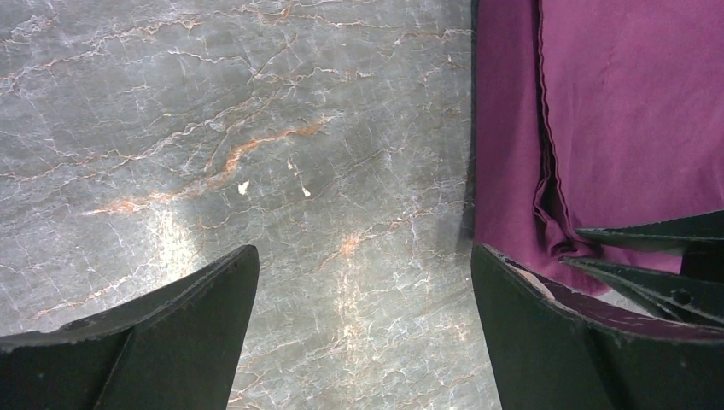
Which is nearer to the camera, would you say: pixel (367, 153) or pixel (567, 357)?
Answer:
pixel (567, 357)
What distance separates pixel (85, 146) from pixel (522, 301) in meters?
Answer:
roughly 0.268 m
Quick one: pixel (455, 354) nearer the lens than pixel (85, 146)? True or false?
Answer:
false
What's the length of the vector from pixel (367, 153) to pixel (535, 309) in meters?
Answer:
roughly 0.233 m
